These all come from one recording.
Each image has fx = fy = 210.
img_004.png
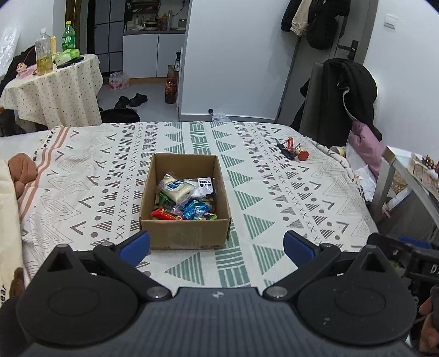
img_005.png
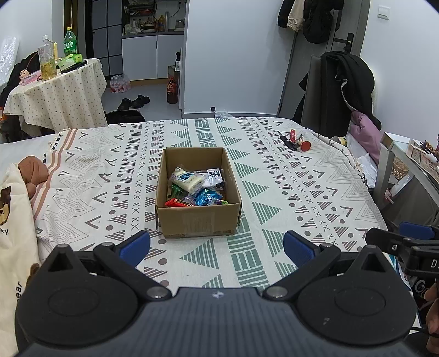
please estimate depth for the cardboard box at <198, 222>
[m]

0.36 m

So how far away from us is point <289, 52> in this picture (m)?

1.42 m

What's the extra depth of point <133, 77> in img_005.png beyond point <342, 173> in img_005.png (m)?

1.73 m

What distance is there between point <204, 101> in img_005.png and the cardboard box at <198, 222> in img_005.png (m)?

1.50 m

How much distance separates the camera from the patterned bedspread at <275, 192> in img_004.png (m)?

0.54 m

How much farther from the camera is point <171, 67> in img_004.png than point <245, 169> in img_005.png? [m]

1.40 m

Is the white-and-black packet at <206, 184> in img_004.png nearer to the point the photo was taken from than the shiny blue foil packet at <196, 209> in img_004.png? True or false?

false

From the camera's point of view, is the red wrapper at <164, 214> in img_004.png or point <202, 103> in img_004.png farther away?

point <202, 103> in img_004.png

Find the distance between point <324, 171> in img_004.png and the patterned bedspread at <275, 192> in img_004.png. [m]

0.23 m

